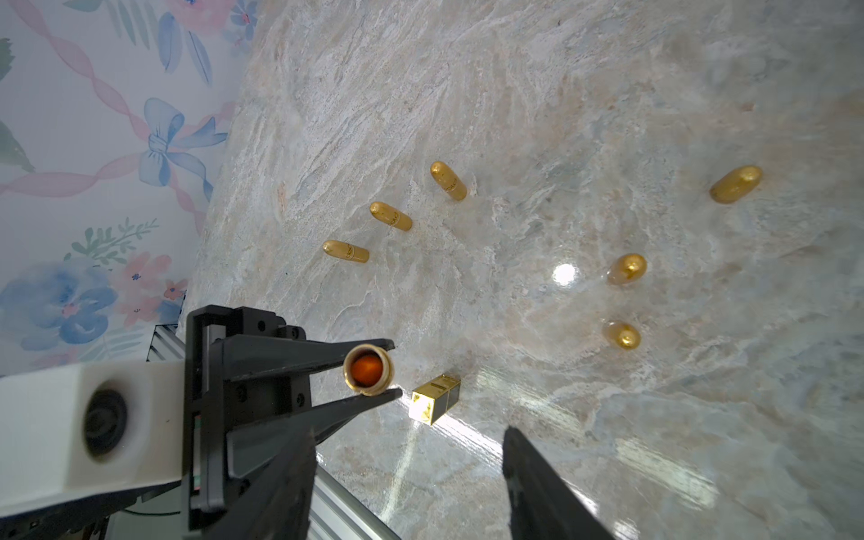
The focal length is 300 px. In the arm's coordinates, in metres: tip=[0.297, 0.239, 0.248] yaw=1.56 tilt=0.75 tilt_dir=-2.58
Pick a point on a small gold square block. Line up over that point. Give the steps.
Small gold square block: at (436, 396)
Going straight down, the gripper lands at: (521, 358)
Offset right in the picture ≈ -0.067 m
Offset up in the picture ≈ -0.030 m
Picture right, in the arm's axes = (cos(yaw), sin(yaw)) = (cos(1.56), sin(1.56)) = (0.011, 1.000)
Picture up, in the arm's axes = (-sin(yaw), cos(yaw)) = (-1.000, 0.011)
Move = offset right × picture right + offset up × picture up = -0.067 × (0.011, 1.000) + (-0.030) × (-1.000, 0.011) = (0.029, -0.067) m
Target = tip + move = (0.297, 0.239) + (0.029, -0.067) = (0.326, 0.172) m
Distance to move = √(0.029² + (-0.067)²) = 0.073 m
Lined up before moving (within 0.02 m)? 0.073 ≥ 0.02, so no
